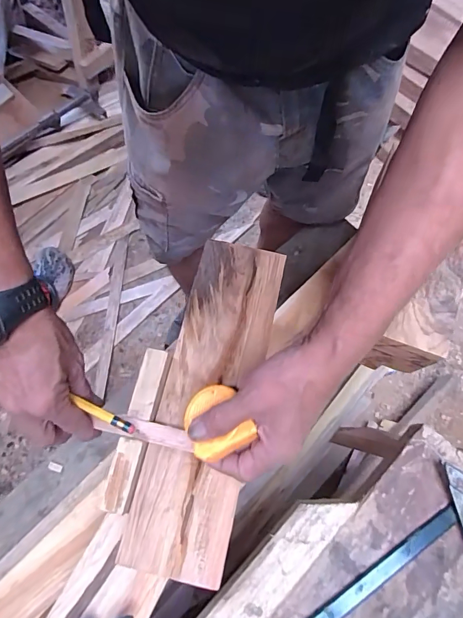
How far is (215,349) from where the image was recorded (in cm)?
43.7

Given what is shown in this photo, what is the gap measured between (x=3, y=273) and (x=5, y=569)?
0.525 m

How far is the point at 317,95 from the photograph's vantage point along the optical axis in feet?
1.458

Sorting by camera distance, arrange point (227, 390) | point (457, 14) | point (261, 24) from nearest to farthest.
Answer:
point (261, 24) → point (227, 390) → point (457, 14)

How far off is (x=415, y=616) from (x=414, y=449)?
0.542ft

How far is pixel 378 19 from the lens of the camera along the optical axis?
0.344 m

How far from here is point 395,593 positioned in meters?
0.412

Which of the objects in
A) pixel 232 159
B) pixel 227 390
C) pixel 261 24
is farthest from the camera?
pixel 232 159

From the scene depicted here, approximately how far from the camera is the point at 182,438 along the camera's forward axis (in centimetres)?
37.8

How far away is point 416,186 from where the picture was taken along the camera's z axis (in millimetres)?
272

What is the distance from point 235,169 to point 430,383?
856mm

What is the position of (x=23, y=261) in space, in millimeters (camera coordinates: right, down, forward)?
(-179, -41, 335)

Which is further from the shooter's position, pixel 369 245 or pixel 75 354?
pixel 75 354

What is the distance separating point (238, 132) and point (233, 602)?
524mm

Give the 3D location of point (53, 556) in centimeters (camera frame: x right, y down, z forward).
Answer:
(-24.5, 34.1, 53.5)

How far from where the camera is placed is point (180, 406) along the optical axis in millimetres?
416

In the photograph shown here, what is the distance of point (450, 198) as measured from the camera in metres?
0.259

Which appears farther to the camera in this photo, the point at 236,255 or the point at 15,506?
the point at 15,506

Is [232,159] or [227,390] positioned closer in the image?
[227,390]

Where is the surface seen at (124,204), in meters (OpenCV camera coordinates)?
(-0.356, -0.347, 1.296)

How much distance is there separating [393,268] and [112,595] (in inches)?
18.21

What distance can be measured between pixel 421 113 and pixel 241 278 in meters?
0.248

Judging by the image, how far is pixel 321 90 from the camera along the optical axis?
1.442 feet
